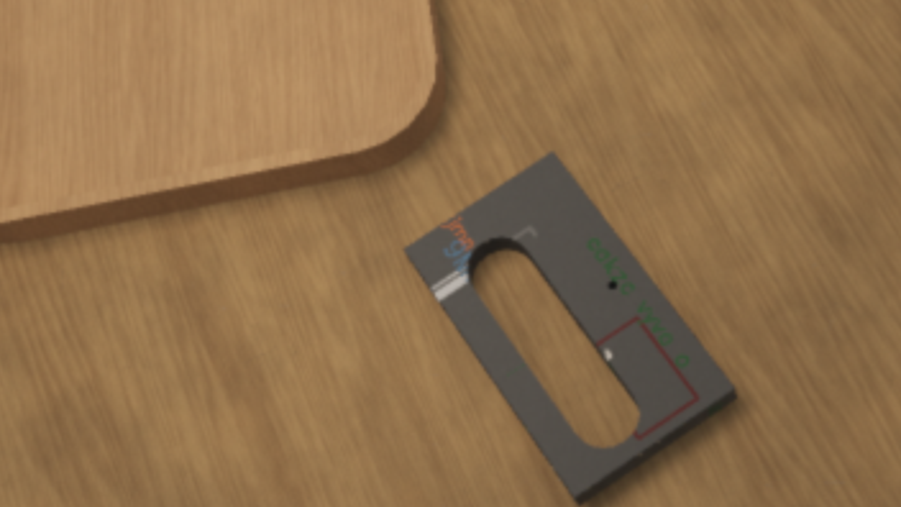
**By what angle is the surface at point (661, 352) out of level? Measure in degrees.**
0

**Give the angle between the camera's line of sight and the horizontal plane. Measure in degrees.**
63

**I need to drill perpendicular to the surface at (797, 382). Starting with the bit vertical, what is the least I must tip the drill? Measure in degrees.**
0

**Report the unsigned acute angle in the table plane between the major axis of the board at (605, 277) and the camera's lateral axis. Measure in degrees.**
58

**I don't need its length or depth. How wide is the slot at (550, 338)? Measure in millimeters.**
31

